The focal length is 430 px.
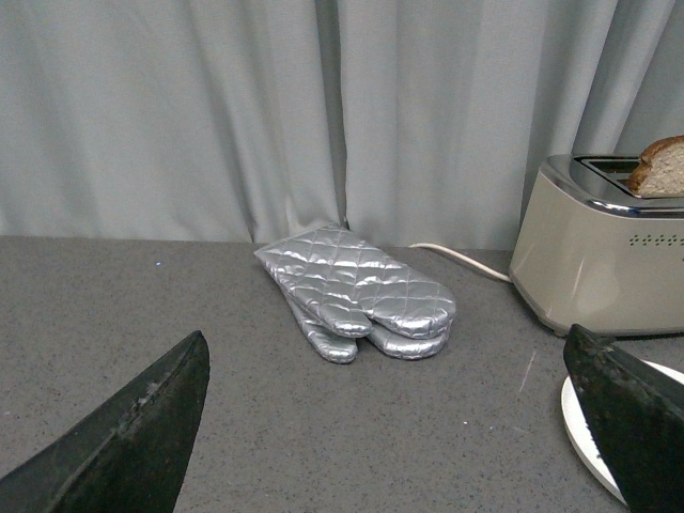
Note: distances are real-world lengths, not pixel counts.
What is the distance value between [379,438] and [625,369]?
0.34 meters

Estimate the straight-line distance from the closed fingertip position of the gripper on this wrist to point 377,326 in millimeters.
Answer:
396

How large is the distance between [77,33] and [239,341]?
432 millimetres

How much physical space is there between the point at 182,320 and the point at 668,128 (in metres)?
0.70

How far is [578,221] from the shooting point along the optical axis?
17.70 inches

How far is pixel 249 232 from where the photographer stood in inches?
27.10

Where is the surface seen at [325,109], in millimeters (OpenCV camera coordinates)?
(-22, -205, 569)

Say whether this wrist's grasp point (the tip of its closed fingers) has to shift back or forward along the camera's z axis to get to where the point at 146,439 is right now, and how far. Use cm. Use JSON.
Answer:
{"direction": "back", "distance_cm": 3.0}

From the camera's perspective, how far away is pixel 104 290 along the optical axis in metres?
0.57

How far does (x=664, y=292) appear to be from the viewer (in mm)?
465

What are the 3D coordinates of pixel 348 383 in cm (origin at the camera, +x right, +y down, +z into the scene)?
(0.8, 12.7, 45.1)

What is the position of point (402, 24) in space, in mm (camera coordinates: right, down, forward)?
(74, -292, 518)

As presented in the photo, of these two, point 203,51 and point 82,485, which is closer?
point 82,485

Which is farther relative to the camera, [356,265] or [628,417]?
[356,265]

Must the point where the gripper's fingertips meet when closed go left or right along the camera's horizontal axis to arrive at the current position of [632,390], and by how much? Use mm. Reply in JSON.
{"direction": "right", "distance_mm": 43}

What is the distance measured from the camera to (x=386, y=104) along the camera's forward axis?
1.838ft

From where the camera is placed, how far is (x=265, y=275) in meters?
0.62

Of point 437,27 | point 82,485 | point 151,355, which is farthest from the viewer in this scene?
point 437,27

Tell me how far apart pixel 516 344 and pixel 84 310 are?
1.762 feet

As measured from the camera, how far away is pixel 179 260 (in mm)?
642

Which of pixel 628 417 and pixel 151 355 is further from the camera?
pixel 151 355

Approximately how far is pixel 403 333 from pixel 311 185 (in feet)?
0.89

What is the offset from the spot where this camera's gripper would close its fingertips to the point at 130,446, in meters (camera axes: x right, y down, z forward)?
(-0.044, 0.011, -0.034)

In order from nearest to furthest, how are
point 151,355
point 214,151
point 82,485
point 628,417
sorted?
point 82,485 → point 628,417 → point 151,355 → point 214,151

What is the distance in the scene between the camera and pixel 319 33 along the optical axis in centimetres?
52.9

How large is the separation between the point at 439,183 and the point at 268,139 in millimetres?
257

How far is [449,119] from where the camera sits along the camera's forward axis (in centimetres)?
58.1
